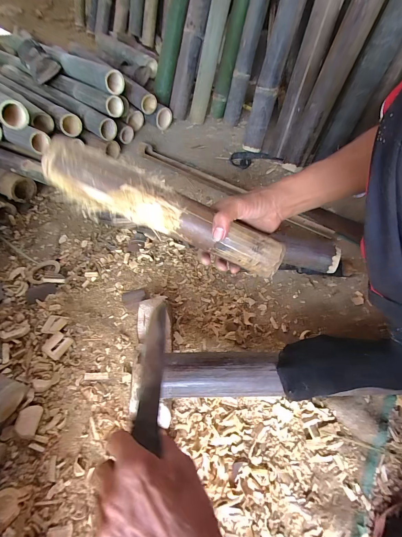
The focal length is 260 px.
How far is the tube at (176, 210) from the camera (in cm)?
37.1
